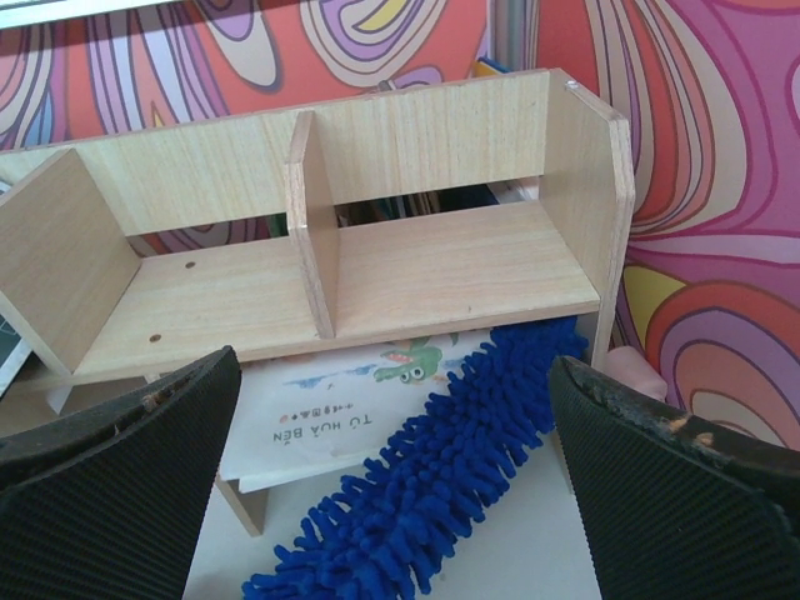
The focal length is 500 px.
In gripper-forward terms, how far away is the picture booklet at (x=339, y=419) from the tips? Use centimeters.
11.3 centimeters
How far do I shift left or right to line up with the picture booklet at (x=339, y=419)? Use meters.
0.050 meters to the left
